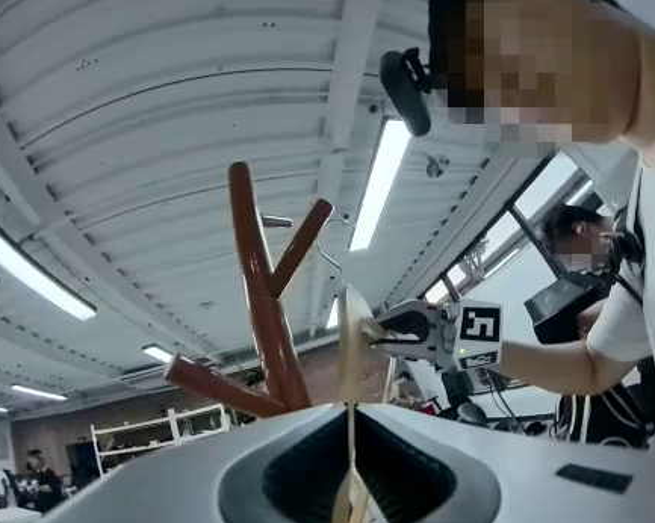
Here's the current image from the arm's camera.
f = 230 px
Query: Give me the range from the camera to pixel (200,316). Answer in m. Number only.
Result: 3.311
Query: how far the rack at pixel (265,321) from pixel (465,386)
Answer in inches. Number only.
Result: 179.5
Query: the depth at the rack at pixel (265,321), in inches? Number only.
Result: 7.8
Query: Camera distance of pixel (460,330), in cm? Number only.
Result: 26.2
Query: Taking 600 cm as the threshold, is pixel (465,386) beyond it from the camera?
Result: no
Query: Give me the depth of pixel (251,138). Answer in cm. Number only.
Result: 160.9
